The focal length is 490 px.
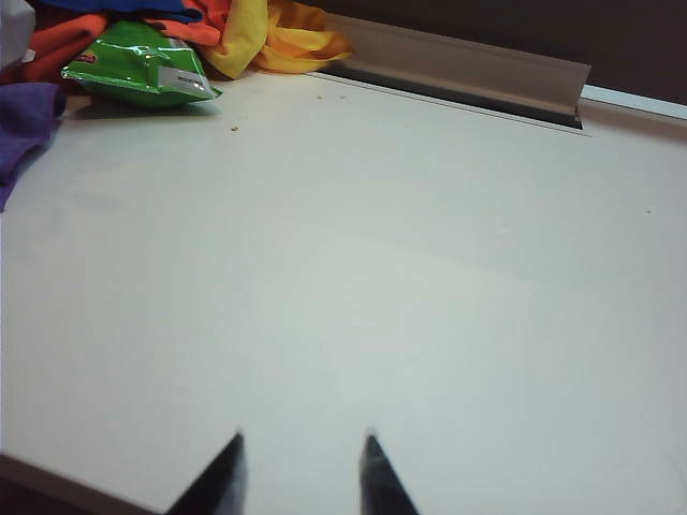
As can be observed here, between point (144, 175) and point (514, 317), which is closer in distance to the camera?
point (514, 317)

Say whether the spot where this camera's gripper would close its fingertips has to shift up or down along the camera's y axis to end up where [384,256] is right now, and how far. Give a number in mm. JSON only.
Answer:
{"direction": "up", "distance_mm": 39}

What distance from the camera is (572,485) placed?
8.89 inches

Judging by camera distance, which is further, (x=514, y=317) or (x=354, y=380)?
(x=514, y=317)

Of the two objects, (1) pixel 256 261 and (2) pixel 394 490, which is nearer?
(2) pixel 394 490

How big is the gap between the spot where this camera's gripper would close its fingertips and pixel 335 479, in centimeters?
13.3

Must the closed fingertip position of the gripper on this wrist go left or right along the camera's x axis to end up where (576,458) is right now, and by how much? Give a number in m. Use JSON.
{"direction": "right", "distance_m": 0.118}

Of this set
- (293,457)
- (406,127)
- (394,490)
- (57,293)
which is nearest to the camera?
(394,490)

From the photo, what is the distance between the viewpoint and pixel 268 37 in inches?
24.92

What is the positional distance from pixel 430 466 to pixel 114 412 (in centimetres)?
14.9

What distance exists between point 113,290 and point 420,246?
20.9 centimetres

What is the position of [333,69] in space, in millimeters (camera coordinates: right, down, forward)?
(-27, -265, 683)

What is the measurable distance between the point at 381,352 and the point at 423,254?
10.4 cm

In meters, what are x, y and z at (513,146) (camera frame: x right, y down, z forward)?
(0.177, -0.124, 0.539)

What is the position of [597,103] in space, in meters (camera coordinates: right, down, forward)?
(0.349, -0.222, 0.700)

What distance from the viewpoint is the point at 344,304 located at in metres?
0.305

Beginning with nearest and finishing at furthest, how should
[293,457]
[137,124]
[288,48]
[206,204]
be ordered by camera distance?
[293,457], [206,204], [137,124], [288,48]

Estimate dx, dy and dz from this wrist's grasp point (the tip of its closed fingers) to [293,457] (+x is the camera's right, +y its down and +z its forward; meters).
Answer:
(-0.017, 0.052, 0.125)

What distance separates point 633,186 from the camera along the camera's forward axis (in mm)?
493

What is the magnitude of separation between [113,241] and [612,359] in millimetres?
325

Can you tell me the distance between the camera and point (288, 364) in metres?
0.262

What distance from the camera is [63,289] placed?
0.939 feet

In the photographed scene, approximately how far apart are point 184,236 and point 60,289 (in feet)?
0.271

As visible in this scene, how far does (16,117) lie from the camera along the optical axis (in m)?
0.398

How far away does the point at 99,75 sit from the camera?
0.440 metres

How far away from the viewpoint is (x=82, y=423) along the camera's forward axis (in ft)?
0.727

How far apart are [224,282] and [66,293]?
3.49 inches
